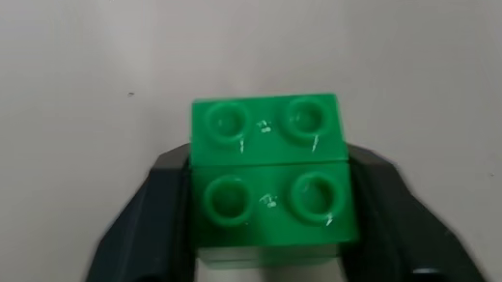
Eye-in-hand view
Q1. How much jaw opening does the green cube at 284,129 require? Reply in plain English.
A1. I'd put it at 15 millimeters.

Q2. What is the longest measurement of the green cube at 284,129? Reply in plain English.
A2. 32 millimeters, roughly.

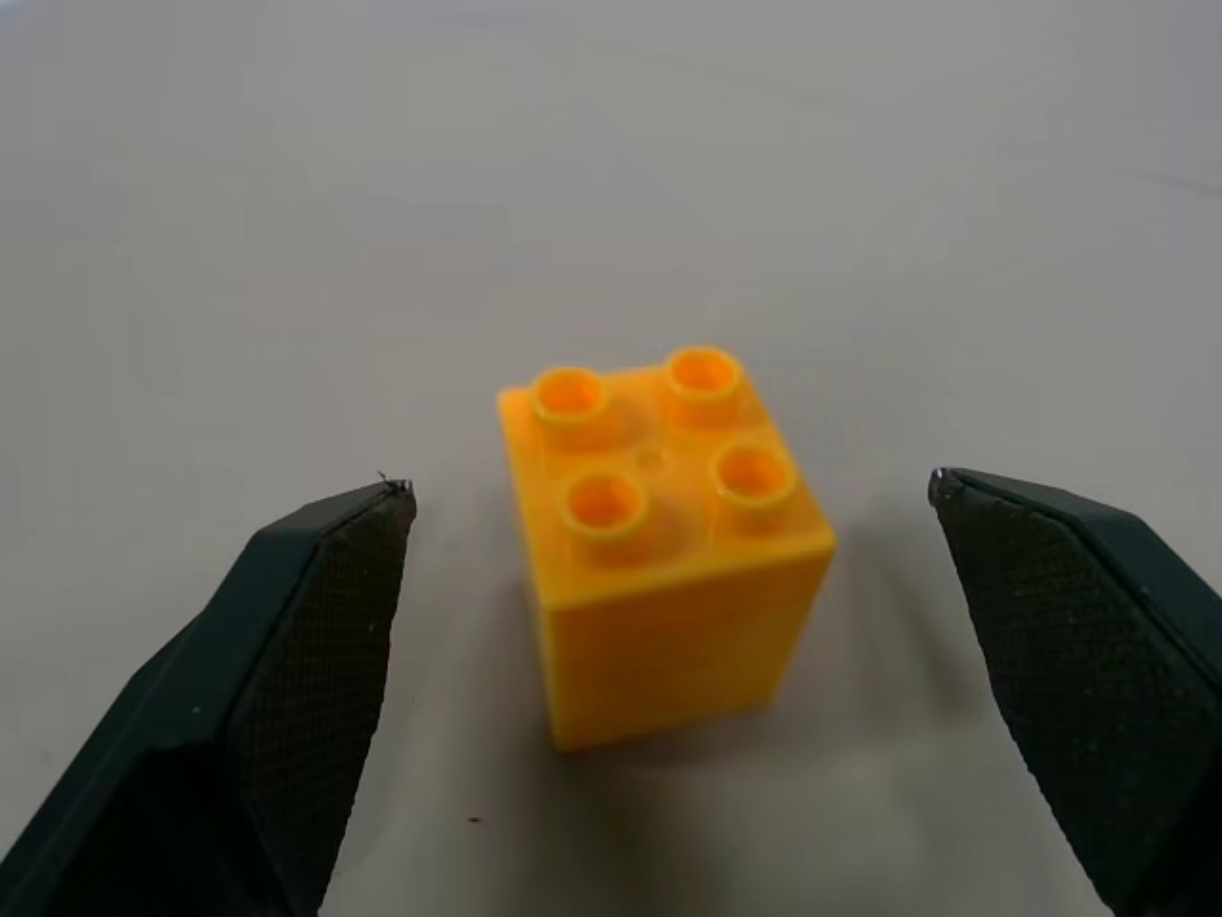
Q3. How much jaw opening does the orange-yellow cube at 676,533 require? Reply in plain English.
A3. I'd put it at 32 millimeters.

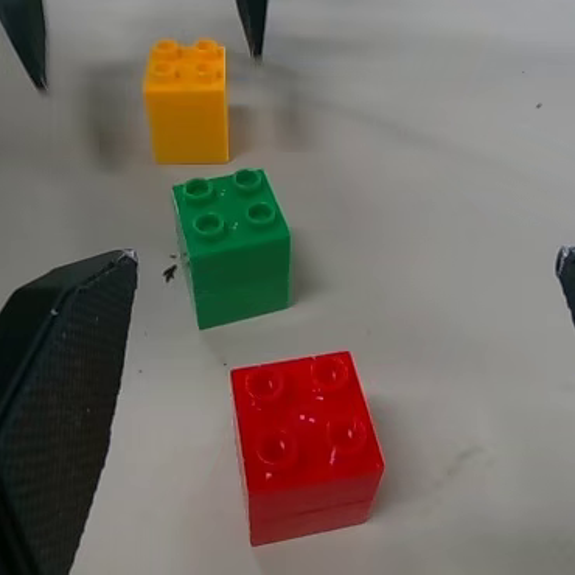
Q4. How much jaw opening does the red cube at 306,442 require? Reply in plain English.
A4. I'd put it at 31 millimeters.

